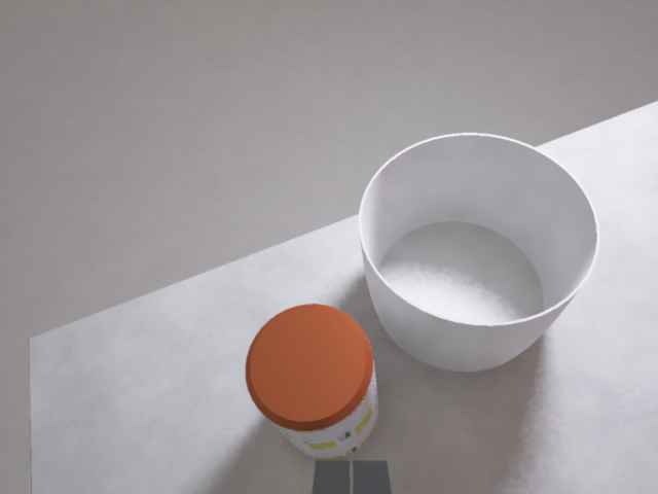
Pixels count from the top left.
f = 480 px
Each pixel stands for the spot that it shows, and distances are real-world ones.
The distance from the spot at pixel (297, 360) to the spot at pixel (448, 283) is 0.181m.
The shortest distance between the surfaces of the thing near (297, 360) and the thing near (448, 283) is 0.030m.
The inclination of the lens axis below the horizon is 58 deg.
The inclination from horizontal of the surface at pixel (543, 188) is 89 deg.
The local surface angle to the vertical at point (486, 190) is 3 deg.
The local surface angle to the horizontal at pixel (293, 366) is 0 deg.
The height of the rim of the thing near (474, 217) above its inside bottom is 0.104m.
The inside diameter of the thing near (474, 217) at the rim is 0.148m.
